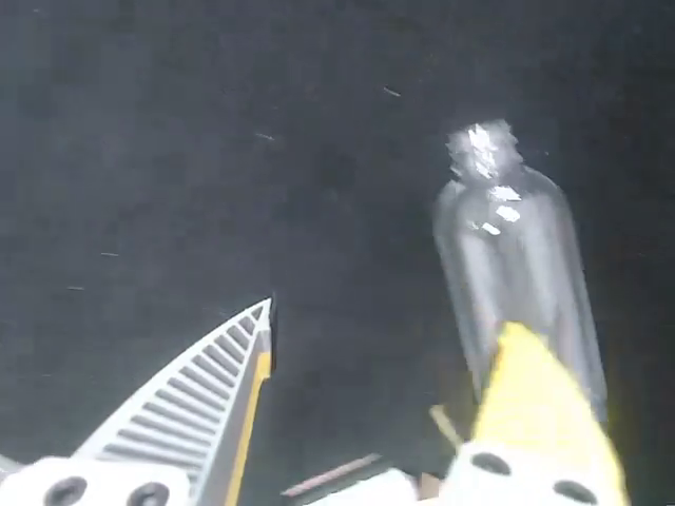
Operator: The spot at pixel (501, 439) and the black table near (212, 158): distance?
Robot: 0.138 m.
Operator: Distance, the spot at pixel (78, 251) to the spot at pixel (616, 434)?
Robot: 0.235 m.
Operator: Do you think the spot at pixel (501, 439) or the spot at pixel (435, 380) is closer to the camera?
Robot: The spot at pixel (501, 439).
